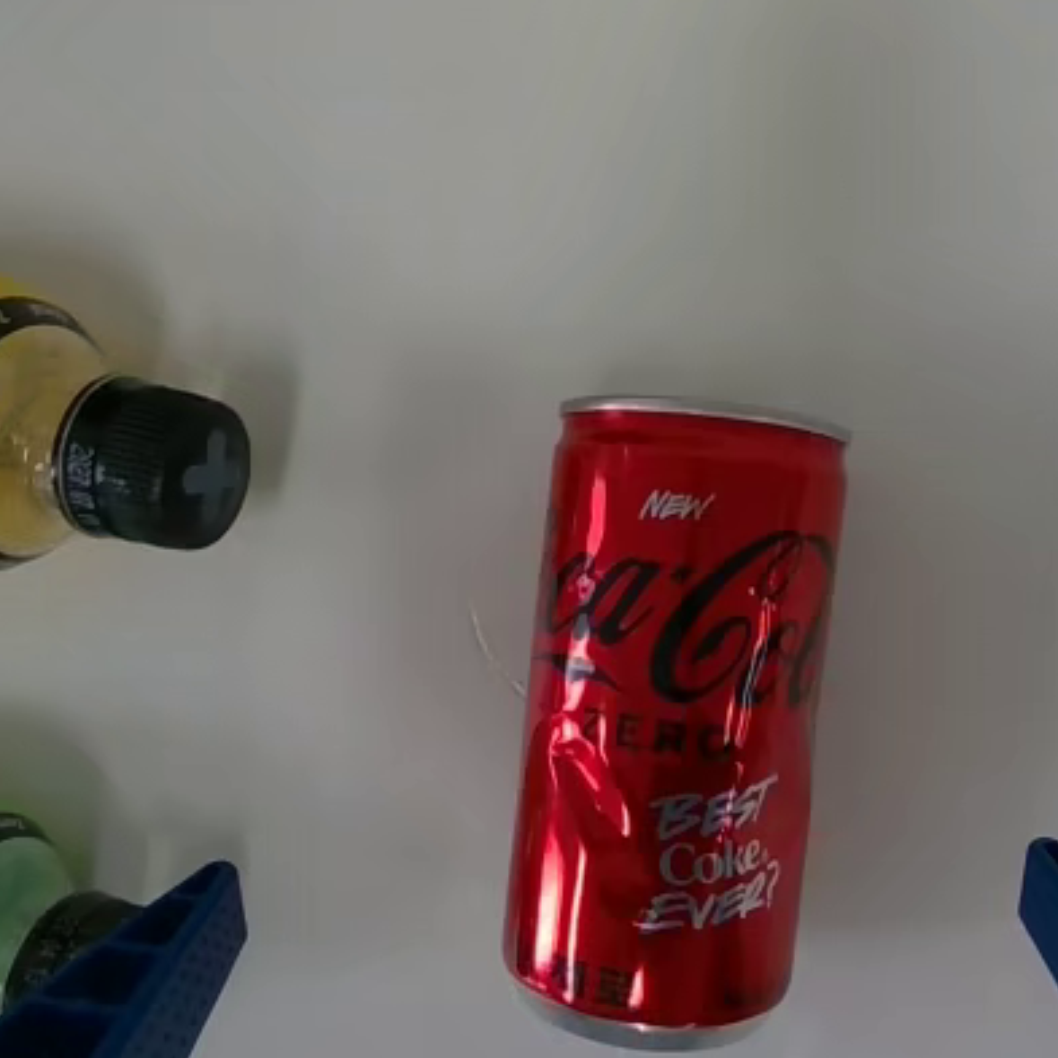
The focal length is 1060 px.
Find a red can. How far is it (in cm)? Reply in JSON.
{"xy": [674, 722], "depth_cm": 16.5}
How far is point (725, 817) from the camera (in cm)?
16.7
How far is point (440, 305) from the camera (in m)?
0.228
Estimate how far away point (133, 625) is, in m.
0.242
